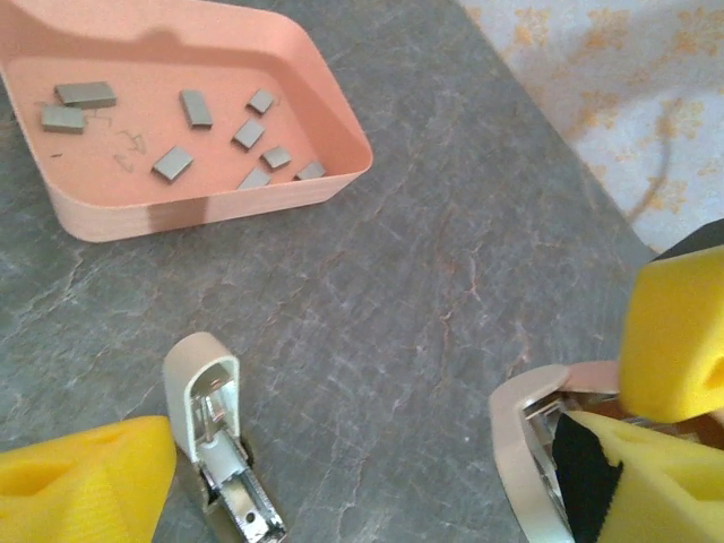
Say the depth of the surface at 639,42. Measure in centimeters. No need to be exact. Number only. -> 53
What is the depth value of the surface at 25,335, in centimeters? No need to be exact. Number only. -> 19
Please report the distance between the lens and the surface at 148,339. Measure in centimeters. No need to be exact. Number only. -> 21
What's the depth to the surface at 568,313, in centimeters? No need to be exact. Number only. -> 41
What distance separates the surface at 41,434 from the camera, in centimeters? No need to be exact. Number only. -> 17
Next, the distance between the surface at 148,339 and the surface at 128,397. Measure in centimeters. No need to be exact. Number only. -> 3
